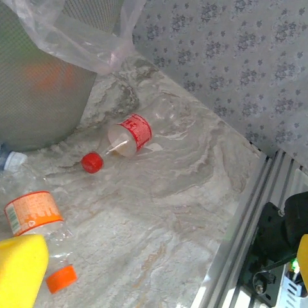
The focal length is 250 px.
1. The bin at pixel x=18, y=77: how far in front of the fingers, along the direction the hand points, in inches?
Something like 8.0 inches.
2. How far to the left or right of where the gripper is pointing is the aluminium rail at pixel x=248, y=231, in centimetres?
It comes to 14.8 centimetres right.
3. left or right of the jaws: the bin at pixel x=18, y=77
I'm going with left.
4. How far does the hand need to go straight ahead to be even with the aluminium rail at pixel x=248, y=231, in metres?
0.302 metres forward.
